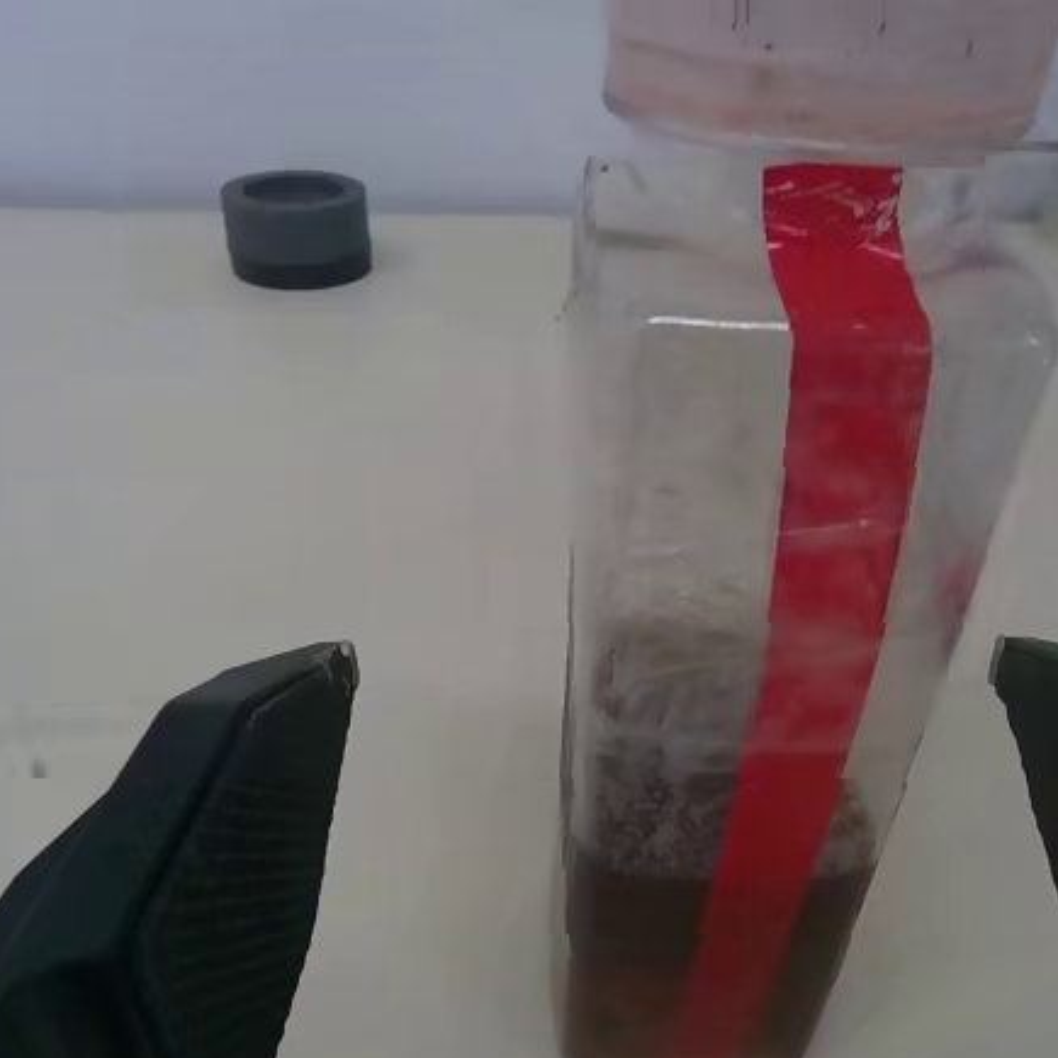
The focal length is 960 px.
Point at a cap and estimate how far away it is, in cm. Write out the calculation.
Pixel: (295, 224)
Endpoints: (227, 229), (368, 229)
Size in pixels = 368 - 227 = 141 px
Actual size ≈ 6.1 cm
Depth = focal length × actual size / size in pixels = 960 × 6.1 / 141 = 41.5 cm
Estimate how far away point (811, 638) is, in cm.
10.1
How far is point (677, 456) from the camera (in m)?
0.09
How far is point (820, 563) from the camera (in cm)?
9.6
